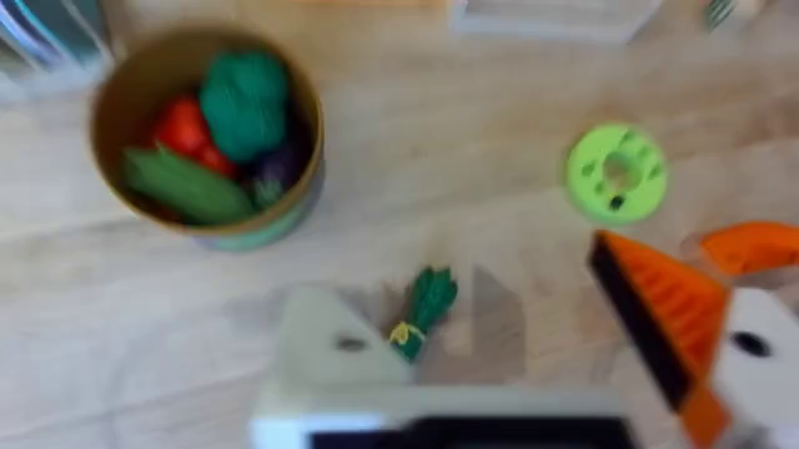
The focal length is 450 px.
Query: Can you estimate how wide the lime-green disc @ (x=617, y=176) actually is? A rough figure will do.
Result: Close to 9 cm.
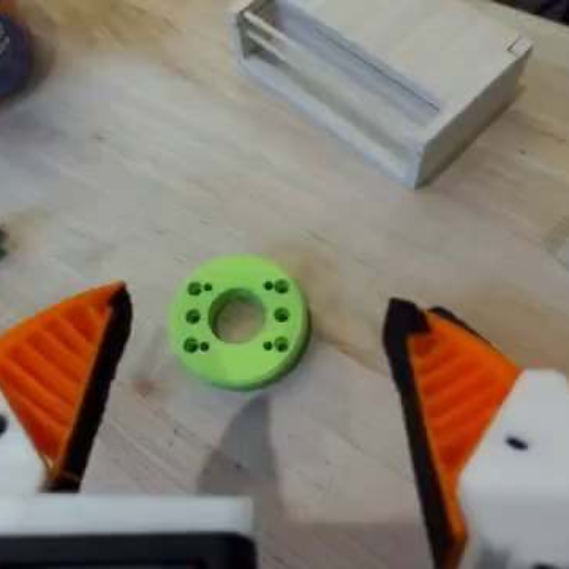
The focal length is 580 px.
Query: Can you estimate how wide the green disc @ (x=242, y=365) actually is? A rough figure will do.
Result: Close to 9 cm.
